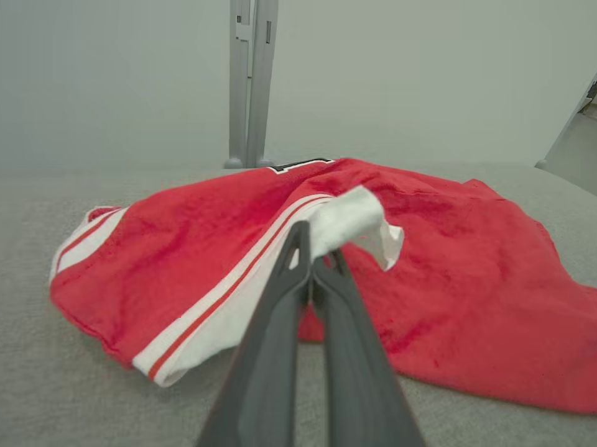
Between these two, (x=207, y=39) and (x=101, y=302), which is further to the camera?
(x=207, y=39)

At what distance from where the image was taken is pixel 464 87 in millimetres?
710

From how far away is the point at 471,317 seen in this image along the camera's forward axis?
19.1 cm

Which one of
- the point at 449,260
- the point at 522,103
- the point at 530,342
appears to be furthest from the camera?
the point at 522,103

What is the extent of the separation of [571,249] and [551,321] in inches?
7.58

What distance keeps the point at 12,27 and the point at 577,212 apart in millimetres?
845

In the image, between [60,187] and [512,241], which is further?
[60,187]

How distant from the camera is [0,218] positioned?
22.7 centimetres

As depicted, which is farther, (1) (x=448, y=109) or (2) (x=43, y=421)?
(1) (x=448, y=109)

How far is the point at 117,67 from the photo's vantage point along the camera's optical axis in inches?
18.95

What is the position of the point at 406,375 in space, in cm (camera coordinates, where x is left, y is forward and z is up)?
(-6.1, 17.3, -8.7)

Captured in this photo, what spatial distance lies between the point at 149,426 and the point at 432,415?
0.141 m

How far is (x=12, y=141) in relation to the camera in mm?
499

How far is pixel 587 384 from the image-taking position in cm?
17.1

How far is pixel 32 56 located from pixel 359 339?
629 mm

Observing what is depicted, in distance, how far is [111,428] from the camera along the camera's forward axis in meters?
0.134

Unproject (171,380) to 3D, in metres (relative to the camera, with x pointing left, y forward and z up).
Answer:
(0.056, 0.135, -0.070)

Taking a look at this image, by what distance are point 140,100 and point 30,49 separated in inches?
6.43

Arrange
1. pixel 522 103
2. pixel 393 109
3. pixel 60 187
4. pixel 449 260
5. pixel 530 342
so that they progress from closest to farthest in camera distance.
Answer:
pixel 530 342, pixel 449 260, pixel 60 187, pixel 393 109, pixel 522 103

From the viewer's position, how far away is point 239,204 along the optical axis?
20.4 cm

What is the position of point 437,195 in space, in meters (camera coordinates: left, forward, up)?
(-0.116, 0.249, 0.024)

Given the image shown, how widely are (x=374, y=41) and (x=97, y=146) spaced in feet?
1.859

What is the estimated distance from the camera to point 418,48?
2.018 ft
